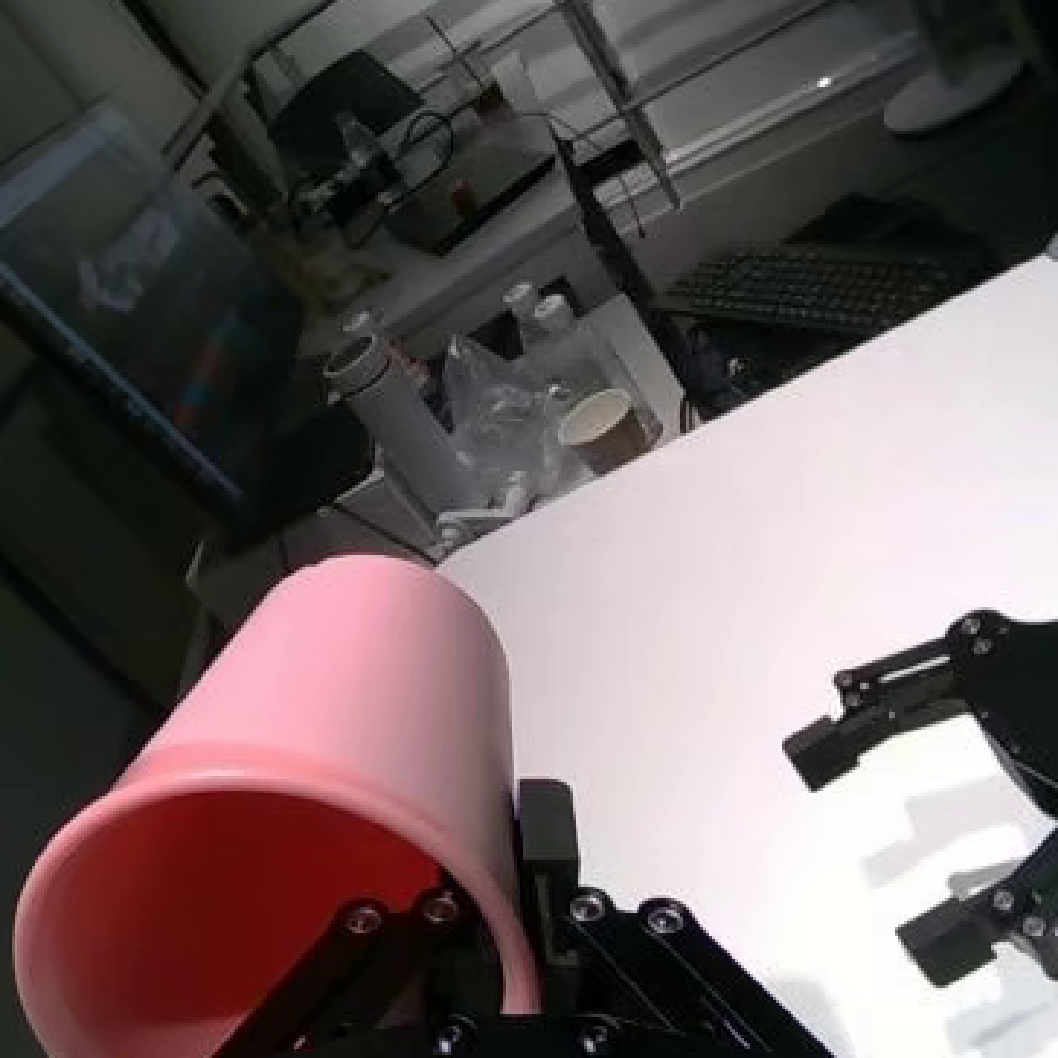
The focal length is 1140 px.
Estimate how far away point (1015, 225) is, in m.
2.143
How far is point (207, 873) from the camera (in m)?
0.183
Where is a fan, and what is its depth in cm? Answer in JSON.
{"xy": [960, 85], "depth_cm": 268.0}
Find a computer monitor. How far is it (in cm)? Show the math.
Location: (108, 263)
Edges: (4, 162), (275, 417)
Size in the image = √((275 - 4)² + (417 - 162)²) = 372 px
Real size ≈ 35.9 cm
Depth = focal length · real size / size in the image = 1140 · 35.9 / 372 = 110.0 cm
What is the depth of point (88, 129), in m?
1.280
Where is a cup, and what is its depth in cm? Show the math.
Location: (600, 428)
Edges: (567, 449), (637, 414)
Size in the image = √((637 - 567)² + (449 - 414)²) = 78 px
Real size ≈ 7.1 cm
Depth = focal length · real size / size in the image = 1140 · 7.1 / 78 = 103.8 cm
